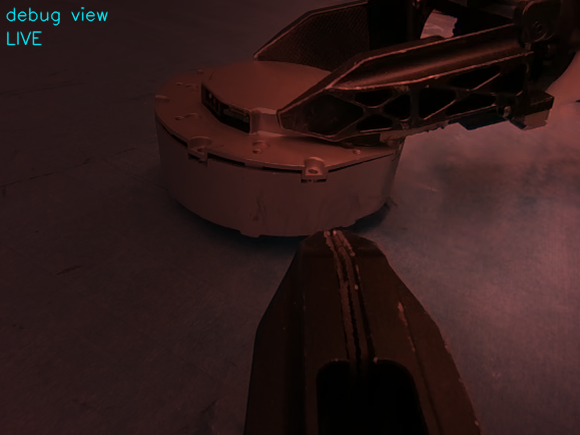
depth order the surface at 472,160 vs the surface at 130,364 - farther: The surface at 472,160
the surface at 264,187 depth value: 0.119 m
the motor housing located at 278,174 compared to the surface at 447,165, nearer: The motor housing located at 278,174
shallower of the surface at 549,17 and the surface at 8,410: The surface at 8,410
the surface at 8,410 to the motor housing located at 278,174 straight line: 0.085 m
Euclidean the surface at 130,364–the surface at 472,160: 0.192 m
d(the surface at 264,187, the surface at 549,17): 0.100 m
